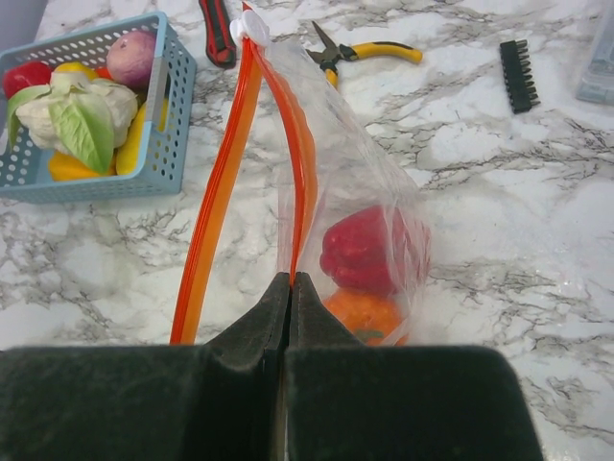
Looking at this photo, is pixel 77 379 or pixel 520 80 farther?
pixel 520 80

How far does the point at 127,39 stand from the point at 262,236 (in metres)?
0.28

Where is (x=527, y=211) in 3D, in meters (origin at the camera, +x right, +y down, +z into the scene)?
(0.199, -0.019, 0.342)

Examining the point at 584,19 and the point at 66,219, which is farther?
the point at 66,219

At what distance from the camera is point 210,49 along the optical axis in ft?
1.60

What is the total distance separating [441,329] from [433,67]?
0.894 feet

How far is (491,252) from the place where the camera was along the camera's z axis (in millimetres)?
345

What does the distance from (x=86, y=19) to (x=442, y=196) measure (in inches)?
25.20

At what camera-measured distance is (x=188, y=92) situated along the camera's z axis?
48.9cm

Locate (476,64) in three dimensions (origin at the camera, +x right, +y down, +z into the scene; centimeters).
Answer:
(17.3, -17.4, 38.8)

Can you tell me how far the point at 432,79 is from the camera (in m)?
0.40

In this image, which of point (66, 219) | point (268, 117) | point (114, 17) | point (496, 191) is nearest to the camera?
point (496, 191)

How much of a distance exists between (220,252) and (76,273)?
0.730ft

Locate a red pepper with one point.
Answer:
(365, 252)

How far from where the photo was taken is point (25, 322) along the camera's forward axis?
0.51 meters

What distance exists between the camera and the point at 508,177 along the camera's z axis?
0.35m

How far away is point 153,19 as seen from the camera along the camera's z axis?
0.44 meters

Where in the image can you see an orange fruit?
(364,311)

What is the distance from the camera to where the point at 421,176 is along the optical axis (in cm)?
38.1
